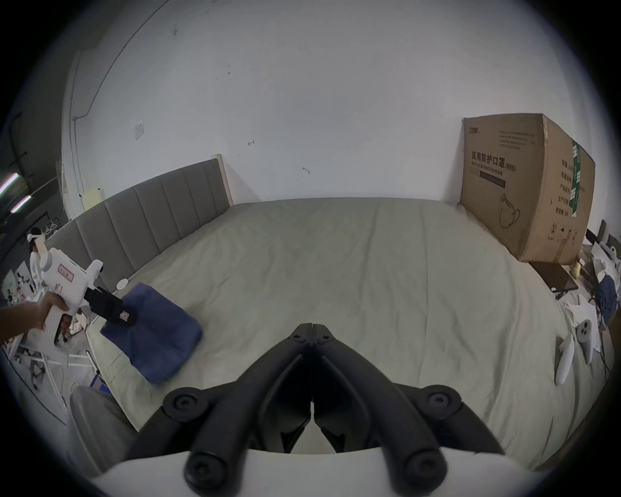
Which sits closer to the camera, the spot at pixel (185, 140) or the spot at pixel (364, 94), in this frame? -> the spot at pixel (364, 94)
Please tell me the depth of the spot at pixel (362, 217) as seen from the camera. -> 0.731 metres
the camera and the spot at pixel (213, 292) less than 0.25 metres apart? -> no
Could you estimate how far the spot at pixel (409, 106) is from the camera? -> 0.672 metres
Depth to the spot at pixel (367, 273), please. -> 0.432 metres
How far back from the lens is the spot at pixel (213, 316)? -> 0.361 metres
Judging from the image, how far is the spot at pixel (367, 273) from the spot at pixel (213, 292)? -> 0.398 metres
